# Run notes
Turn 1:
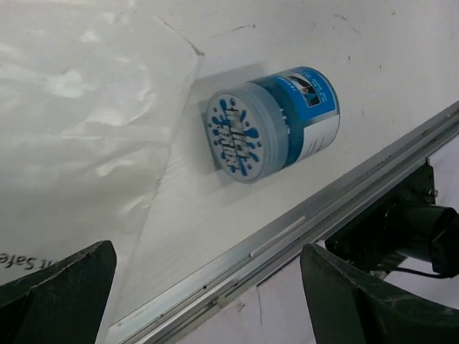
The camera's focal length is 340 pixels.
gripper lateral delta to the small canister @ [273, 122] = right 3.9 centimetres
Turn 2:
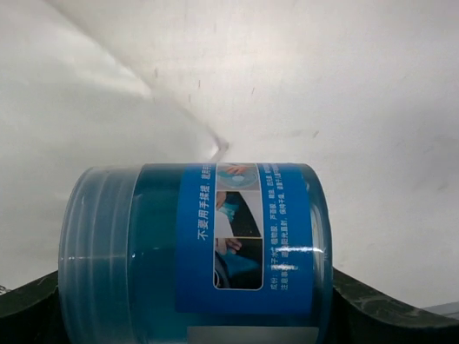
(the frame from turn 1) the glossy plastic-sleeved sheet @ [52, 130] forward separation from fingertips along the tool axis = 7.1 centimetres
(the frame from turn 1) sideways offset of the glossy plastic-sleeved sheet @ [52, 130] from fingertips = left 8.7 centimetres
